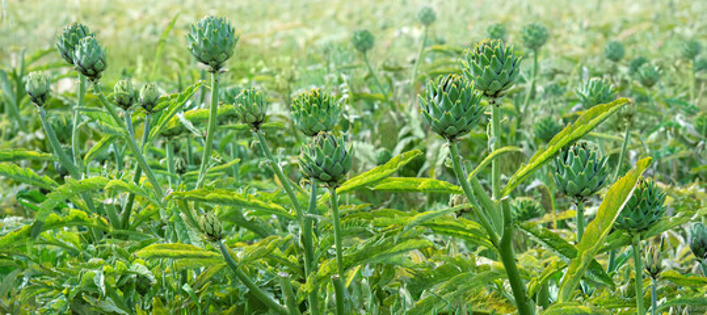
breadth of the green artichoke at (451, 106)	0.1 m
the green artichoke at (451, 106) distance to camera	1.5 m
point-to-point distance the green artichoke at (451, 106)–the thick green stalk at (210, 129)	0.5 m
